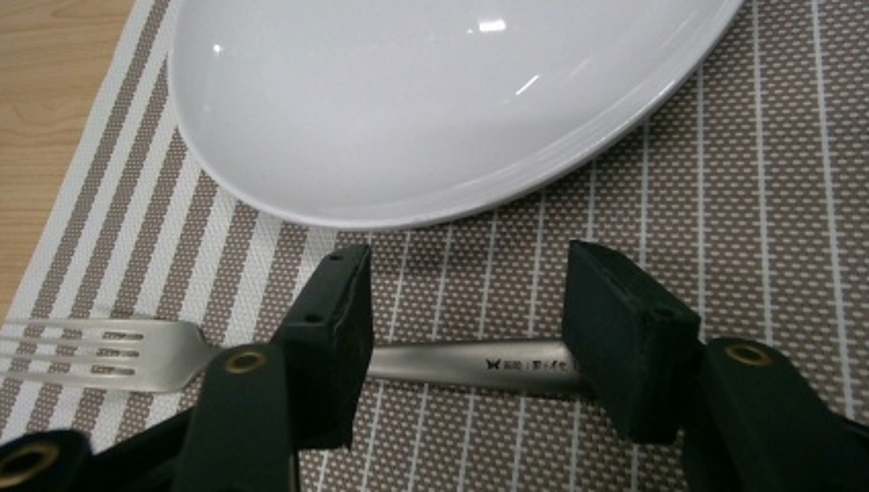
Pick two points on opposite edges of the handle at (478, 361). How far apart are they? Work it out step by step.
True size ≈ 1.1 cm
Edges: (478, 341), (478, 386)
Apparent size = 386 - 341 = 45 px
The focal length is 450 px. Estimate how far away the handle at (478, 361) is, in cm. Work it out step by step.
Distance from the camera = focal length × true size / apparent size = 450 × 1.1 / 45 = 11.0 cm
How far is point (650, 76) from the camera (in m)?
0.103
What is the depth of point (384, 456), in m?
0.116
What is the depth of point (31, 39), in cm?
25.0
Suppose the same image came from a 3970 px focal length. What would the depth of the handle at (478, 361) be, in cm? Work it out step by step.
Distance from the camera = focal length × true size / apparent size = 3970 × 1.1 / 45 = 97.0 cm
